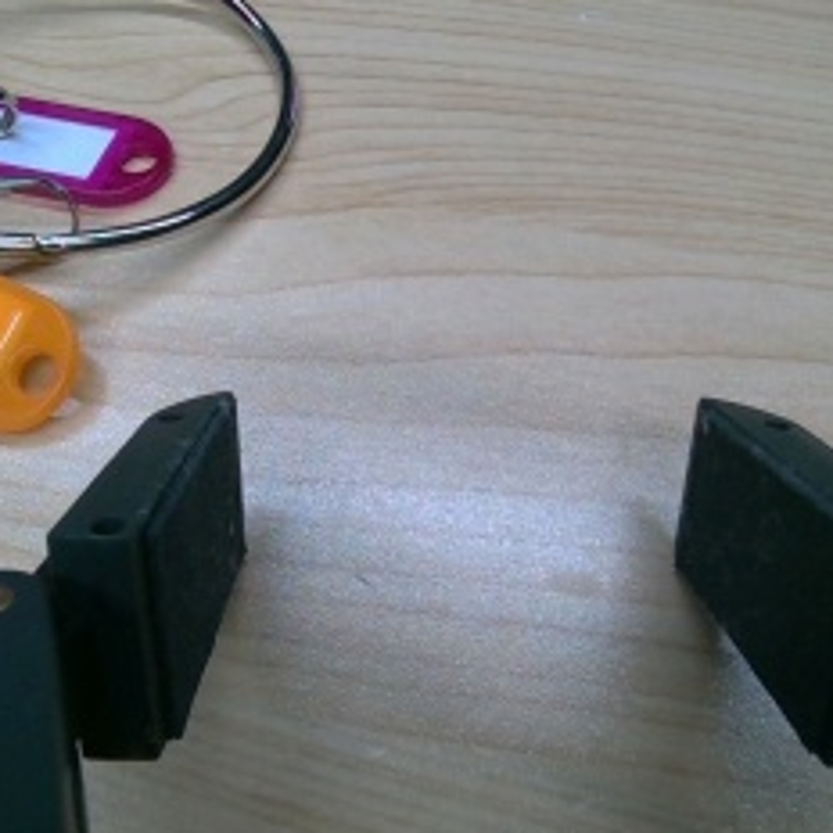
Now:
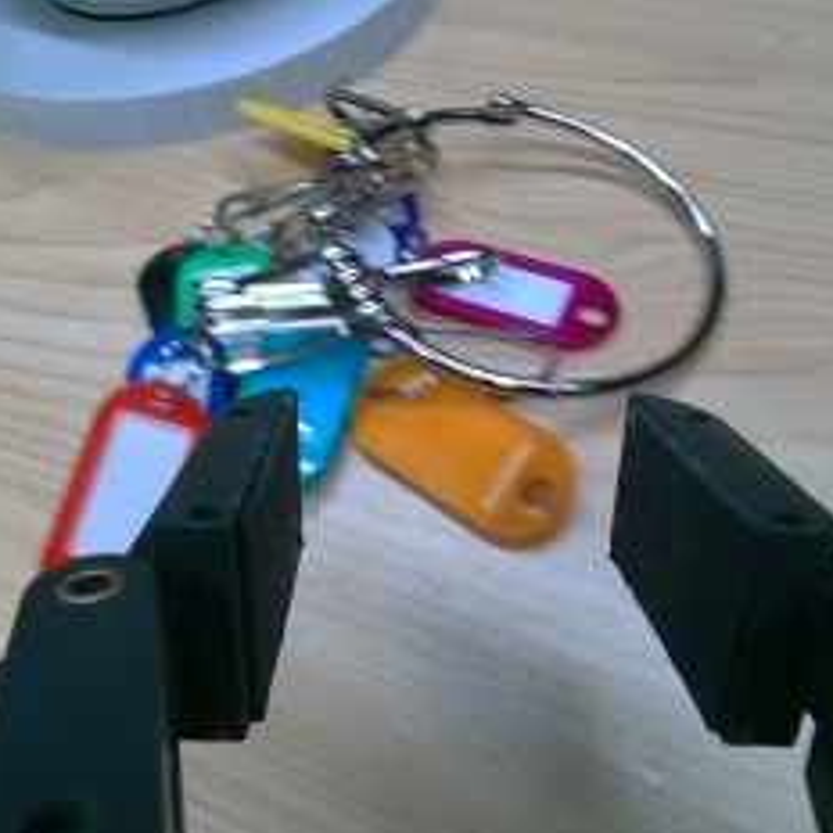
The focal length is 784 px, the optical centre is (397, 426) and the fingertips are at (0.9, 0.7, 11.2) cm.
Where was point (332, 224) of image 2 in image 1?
out of view
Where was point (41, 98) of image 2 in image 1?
out of view
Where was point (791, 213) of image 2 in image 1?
[383, 36]
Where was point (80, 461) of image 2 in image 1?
out of view
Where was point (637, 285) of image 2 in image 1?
[200, 127]
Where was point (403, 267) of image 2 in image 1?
out of view
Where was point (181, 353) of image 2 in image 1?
out of view
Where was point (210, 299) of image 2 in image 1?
out of view
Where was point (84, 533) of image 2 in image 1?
out of view
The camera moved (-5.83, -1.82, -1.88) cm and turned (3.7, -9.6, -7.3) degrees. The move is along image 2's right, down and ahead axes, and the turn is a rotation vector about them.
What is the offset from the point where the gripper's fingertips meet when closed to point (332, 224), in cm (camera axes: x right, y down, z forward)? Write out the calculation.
In image 1: out of view, so can't triangulate
Estimated depth ~ 16.5 cm
Right of the camera = (x - centre x) * depth / focal length = (332 - 397) * 16.5 / 784 = -1.4 cm
Down from the camera = (y - centre y) * depth / focal length = (224 - 426) * 16.5 / 784 = -4.3 cm
From the fingertips = (right, down, depth) - fingertips = (-1.4, -4.3, 16.5) - (0.9, 0.7, 11.2) = (-2.3, -5.0, 5.3) cm
Would the fingertips close on that exact spot? no
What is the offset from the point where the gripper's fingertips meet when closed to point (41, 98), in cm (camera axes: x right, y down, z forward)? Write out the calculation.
In image 1: out of view, so can't triangulate
Estimated depth ~ 20.9 cm
Right of the camera = (x - centre x) * depth / focal length = (41 - 397) * 20.9 / 784 = -9.5 cm
Down from the camera = (y - centre y) * depth / focal length = (98 - 426) * 20.9 / 784 = -8.7 cm
From the fingertips = (right, down, depth) - fingertips = (-9.5, -8.7, 20.9) - (0.9, 0.7, 11.2) = (-10.4, -9.4, 9.7) cm
Would the fingertips close on that exact spot? no
